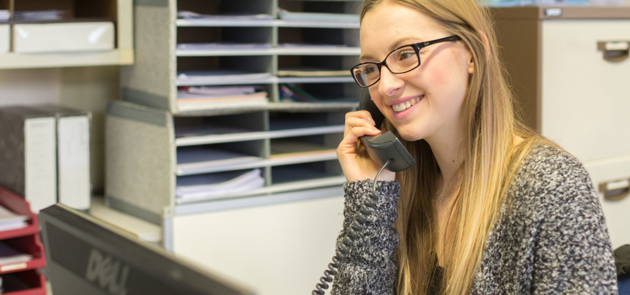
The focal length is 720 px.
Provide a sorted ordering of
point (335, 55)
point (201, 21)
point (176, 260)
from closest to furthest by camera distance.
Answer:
point (176, 260), point (201, 21), point (335, 55)

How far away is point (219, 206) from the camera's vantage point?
155 centimetres

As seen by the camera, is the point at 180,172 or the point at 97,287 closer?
the point at 97,287

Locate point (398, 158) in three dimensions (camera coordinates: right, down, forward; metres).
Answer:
(0.13, 0.02, 1.11)

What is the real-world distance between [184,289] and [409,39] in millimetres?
643

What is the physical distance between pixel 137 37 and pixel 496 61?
33.7 inches

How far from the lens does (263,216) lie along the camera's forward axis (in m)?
1.60

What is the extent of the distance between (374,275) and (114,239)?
598mm

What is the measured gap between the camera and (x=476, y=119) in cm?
105

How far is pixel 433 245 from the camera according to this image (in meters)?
1.15

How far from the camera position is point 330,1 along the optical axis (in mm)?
1777

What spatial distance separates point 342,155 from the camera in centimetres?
118

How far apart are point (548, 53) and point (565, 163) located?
2.45 feet

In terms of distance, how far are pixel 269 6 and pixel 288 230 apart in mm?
507

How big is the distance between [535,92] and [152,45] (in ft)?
2.80

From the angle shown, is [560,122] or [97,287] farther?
[560,122]

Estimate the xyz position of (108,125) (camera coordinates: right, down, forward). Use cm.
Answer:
(-49, -5, 170)

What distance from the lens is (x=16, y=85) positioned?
1.67 m

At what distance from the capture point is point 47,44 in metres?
1.48

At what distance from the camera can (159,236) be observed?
59.3 inches

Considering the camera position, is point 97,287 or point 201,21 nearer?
point 97,287

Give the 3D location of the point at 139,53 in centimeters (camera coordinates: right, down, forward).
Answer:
(-39, -21, 158)

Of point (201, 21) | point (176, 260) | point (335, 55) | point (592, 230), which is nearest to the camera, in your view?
point (176, 260)
